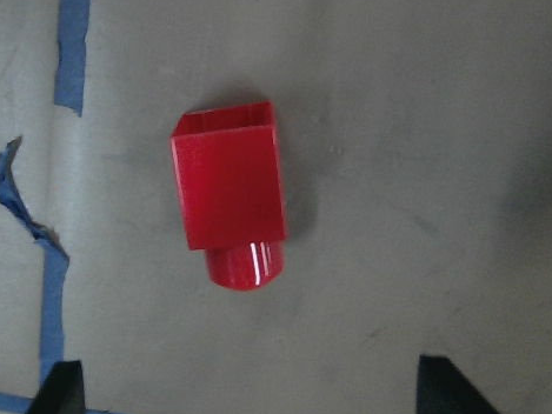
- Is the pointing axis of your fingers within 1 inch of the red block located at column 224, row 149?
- No
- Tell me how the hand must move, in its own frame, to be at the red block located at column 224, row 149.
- 0.7 cm to the left, 6.4 cm up, 0.5 cm forward
